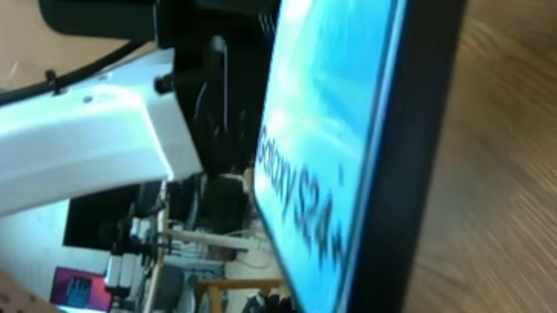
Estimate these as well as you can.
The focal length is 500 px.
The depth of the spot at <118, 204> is 3.55 m.
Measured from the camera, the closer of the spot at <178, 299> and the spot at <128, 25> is the spot at <128, 25>.
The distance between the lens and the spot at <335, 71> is 0.07 m.
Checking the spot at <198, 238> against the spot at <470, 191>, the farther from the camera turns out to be the spot at <198, 238>.
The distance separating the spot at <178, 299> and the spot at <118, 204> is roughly 0.78 m.
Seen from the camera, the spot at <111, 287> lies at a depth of 3.51 m.
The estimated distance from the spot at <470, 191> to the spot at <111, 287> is 3.51 m.
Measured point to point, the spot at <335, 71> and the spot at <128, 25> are 0.18 m apart.
